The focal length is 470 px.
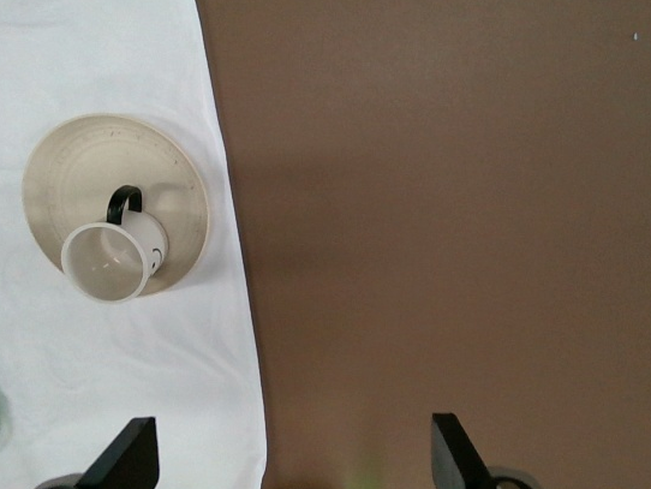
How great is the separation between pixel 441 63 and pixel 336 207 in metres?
0.204

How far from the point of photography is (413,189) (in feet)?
1.868

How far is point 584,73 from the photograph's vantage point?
1.725 ft

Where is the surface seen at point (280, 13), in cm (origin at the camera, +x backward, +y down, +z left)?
(-51.9, -25.6, 5.0)

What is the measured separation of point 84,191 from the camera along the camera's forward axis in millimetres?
577

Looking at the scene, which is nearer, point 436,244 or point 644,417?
point 436,244

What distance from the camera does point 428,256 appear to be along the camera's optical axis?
0.593 metres

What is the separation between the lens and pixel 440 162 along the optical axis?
559 mm

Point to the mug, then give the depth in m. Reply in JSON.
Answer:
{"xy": [114, 261], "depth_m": 0.586}

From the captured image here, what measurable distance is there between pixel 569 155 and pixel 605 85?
0.275ft

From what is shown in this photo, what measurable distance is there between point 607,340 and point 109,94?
2.320ft

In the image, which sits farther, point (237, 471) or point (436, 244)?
point (237, 471)

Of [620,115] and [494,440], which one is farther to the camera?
[494,440]

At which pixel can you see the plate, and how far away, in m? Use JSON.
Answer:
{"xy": [179, 171], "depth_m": 0.564}

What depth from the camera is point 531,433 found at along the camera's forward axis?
0.664 m

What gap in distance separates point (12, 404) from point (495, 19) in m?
0.823

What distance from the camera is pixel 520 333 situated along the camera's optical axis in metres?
0.619

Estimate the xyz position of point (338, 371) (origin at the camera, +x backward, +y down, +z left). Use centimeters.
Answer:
(-64.6, 17.8, -1.8)

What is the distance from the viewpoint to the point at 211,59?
1.753 feet
